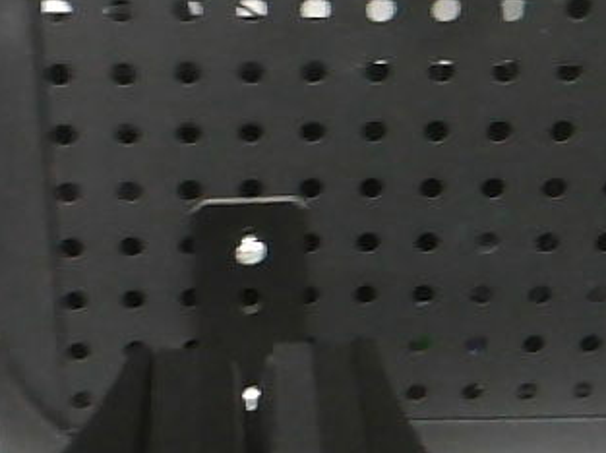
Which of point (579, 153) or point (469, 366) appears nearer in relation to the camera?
point (579, 153)

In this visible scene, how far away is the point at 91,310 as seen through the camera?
0.857 feet

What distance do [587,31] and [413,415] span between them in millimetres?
118

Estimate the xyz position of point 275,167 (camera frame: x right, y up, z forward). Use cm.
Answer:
(-0.7, 1.5, 24.8)

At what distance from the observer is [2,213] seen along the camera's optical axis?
246mm

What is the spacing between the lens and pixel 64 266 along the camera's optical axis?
0.836 feet

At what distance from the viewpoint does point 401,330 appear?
0.271 metres

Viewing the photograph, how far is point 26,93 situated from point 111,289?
0.059 m

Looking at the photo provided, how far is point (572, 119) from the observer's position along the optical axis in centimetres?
24.7

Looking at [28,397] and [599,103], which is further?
[28,397]

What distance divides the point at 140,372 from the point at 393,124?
15.4 centimetres

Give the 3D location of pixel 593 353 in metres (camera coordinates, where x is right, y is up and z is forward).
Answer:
(0.082, -0.036, 0.278)

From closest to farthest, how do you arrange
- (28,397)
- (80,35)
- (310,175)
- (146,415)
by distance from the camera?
1. (146,415)
2. (80,35)
3. (310,175)
4. (28,397)

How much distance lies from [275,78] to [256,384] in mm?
86

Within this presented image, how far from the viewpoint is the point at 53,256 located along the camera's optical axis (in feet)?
0.831

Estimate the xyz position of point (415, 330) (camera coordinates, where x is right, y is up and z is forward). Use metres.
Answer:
(0.031, -0.029, 0.271)

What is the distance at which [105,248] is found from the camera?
0.832 ft

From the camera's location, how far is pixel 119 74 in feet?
0.776

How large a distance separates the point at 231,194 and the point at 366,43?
0.174 feet

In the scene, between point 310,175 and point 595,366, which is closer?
point 310,175

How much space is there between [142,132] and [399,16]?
7.1 centimetres

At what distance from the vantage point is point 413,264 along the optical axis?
0.263 metres

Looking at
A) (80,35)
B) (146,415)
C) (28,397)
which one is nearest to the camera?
(146,415)
